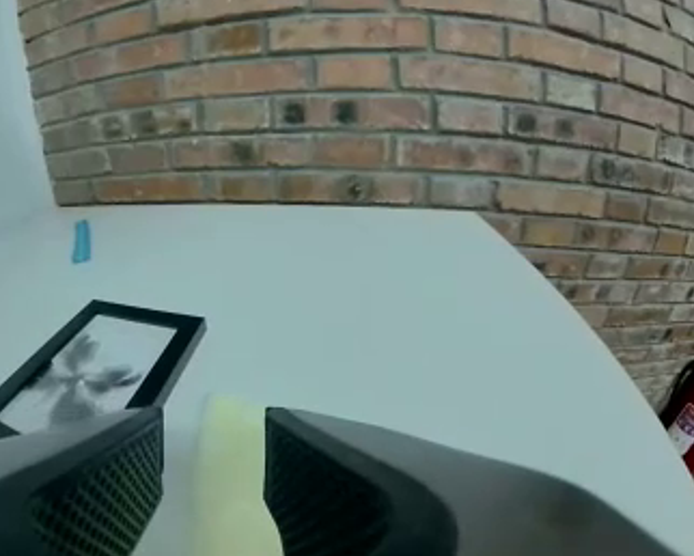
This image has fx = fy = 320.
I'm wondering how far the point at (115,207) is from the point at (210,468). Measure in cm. The real-world distance between the point at (210,468) and the point at (115,207) is approximately 52.5 centimeters.
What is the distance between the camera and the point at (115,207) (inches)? Measured from the camera, the point at (115,207) is 18.4 inches away.
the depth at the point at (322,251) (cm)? The estimated depth of the point at (322,251) from the camera is 38.1 centimeters.
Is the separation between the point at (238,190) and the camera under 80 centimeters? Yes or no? Yes
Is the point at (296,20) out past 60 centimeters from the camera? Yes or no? No
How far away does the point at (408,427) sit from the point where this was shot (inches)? Seen from the camera, the point at (408,427) lies at a depth of 7.6 inches.
